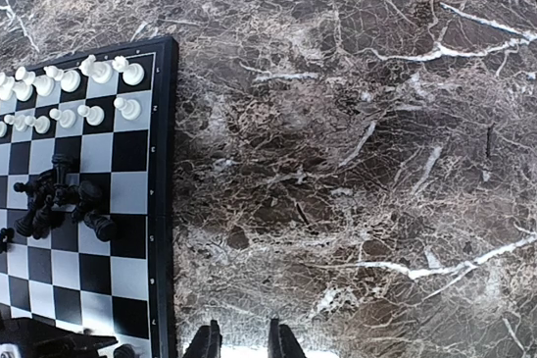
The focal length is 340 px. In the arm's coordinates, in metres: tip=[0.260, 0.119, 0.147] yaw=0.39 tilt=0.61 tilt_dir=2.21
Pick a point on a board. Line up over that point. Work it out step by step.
Board: pixel (166, 178)
Spot straight below the gripper: (278, 270)
Gap right in the image ≈ -0.080 m
Gap up in the image ≈ 0.066 m
Image right, in the arm's axes = (cos(yaw), sin(yaw)) = (cos(0.39), sin(0.39)) = (0.925, 0.380)
Image up, in the arm's axes = (-sin(yaw), cos(yaw)) = (-0.380, 0.925)
Move = gap right × image right + gap up × image up = -0.080 × (0.925, 0.380) + 0.066 × (-0.380, 0.925) = (-0.099, 0.031) m
Target = tip + move = (0.260, 0.119) + (-0.099, 0.031) = (0.161, 0.150) m
Distance to move = √((-0.099)² + 0.031²) = 0.104 m
Lined up already (within 0.02 m)? 0.104 ≥ 0.02, so no
